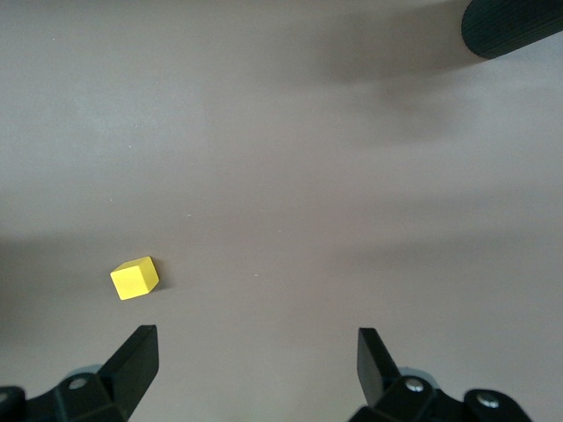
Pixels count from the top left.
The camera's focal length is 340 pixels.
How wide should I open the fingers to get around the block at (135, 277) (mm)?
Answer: 64 millimeters.
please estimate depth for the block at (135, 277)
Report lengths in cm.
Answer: 52.8 centimeters.
